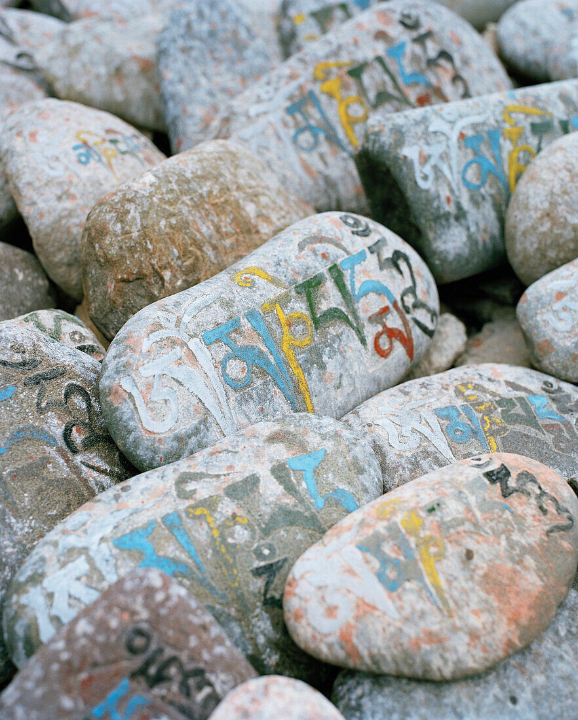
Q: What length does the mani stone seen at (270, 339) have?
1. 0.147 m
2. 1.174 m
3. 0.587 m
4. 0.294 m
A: 4
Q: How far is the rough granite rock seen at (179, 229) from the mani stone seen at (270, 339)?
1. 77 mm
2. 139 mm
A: 2
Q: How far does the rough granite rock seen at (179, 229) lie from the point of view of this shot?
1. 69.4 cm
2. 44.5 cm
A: 1
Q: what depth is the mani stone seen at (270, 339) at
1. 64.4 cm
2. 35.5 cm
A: 1
